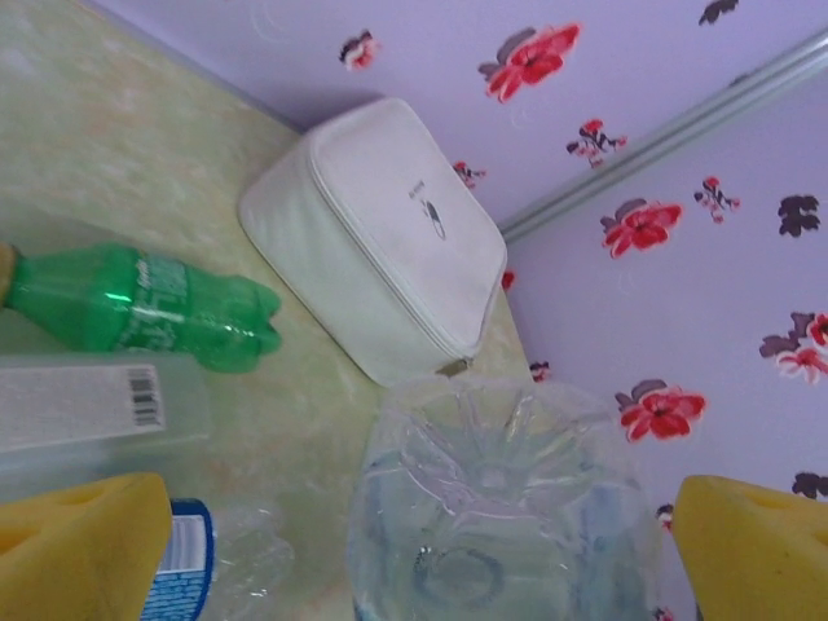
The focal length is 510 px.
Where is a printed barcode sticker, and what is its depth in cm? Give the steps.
Location: (53, 406)
Edge pixels: (79, 366), (83, 441)
Apparent size = sqrt((83 - 79)**2 + (441 - 366)**2) = 75 px
Physical size ~ 3.2 cm
Distance = focal length * physical size / apparent size = 510 * 3.2 / 75 = 21.8 cm
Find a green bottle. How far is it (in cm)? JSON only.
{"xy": [108, 296], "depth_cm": 24.4}
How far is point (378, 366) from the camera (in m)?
0.444
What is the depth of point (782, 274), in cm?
64.5
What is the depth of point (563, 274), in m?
0.827
